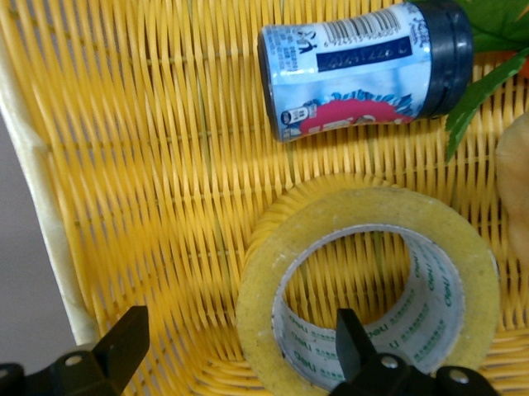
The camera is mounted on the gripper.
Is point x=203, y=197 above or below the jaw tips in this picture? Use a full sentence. Point x=203, y=197 appears above the jaw tips in the picture.
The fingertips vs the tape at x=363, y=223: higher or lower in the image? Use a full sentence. The fingertips are lower in the image.
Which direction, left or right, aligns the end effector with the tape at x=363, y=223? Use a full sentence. To line up with the tape at x=363, y=223, the gripper must shift right.
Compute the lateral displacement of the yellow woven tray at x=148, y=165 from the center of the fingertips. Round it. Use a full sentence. The side-to-side move that centers the gripper on the yellow woven tray at x=148, y=165 is 0.05 metres left.
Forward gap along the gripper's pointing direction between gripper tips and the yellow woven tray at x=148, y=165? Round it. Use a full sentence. The axial distance from the jaws to the yellow woven tray at x=148, y=165 is 0.01 metres.
